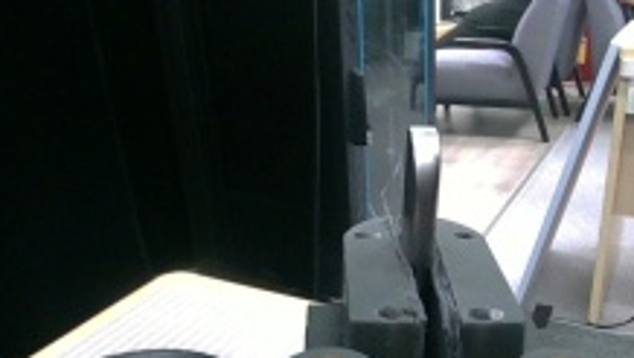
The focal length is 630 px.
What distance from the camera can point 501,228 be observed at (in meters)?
2.314

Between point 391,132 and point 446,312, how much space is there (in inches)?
72.28

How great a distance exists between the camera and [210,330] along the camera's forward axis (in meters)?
0.593

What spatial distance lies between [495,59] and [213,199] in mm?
2105

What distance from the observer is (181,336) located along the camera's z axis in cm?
59.0

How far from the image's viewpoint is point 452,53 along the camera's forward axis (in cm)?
334.0

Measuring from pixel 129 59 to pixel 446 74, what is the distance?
84.15 inches

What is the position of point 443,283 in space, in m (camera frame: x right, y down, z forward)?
(0.018, 0.015, 0.086)

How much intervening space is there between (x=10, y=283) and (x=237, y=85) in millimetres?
658

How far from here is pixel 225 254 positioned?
1736 mm

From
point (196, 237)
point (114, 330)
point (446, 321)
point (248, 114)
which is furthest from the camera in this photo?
point (196, 237)

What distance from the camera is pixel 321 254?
1.613 m

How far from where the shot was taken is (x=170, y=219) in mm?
1674

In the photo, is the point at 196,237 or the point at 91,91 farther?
the point at 196,237

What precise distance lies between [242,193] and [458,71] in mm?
1985

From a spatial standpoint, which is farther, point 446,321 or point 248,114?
point 248,114

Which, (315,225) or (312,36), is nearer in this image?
(312,36)

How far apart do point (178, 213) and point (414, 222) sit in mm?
1642

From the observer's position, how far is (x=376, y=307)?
80 millimetres

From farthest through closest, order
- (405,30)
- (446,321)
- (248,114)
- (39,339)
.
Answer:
(405,30)
(248,114)
(39,339)
(446,321)

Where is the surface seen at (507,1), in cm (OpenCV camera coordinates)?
(103.1, -95.2, 343.5)

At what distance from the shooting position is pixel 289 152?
1.535 meters

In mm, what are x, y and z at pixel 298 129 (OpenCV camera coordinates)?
(-41, -113, 1502)
